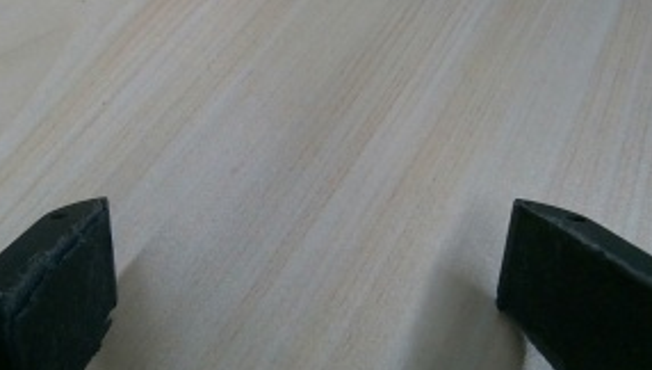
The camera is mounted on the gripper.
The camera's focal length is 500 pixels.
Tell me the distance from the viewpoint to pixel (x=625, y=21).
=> I'd say 15.7 cm.
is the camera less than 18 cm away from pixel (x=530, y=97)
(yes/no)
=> yes
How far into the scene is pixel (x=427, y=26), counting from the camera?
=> Pixel (x=427, y=26) sits about 14.8 cm away.
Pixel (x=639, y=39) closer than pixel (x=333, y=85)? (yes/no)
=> no
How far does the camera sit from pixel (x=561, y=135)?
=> It's 13.3 cm away.
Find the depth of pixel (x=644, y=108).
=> Pixel (x=644, y=108) sits about 14.1 cm away.
